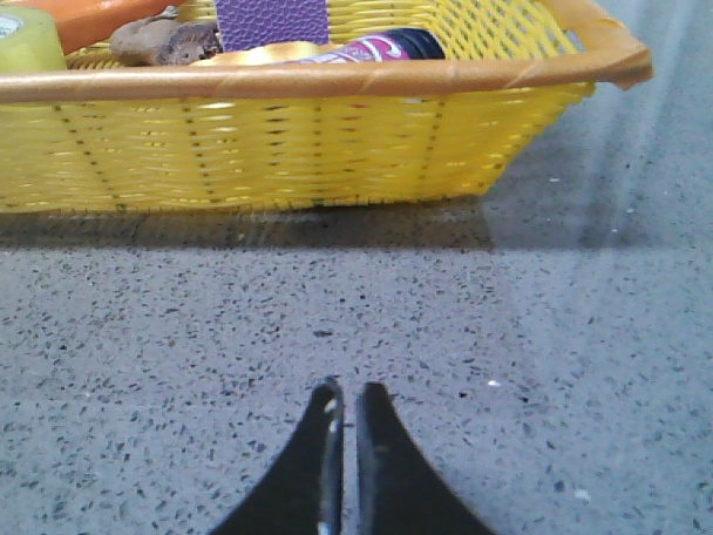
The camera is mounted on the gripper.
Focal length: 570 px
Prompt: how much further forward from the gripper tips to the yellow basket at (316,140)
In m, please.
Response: Along the tool axis, the yellow basket at (316,140) sits beyond the tool tip by 0.099 m.

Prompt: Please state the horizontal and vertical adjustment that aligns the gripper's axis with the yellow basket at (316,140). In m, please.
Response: In the end effector's frame, pointing the fingers straight at the yellow basket at (316,140) calls for a shift of 0.008 m to the left and 0.044 m up.

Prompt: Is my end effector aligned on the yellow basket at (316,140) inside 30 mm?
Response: No.

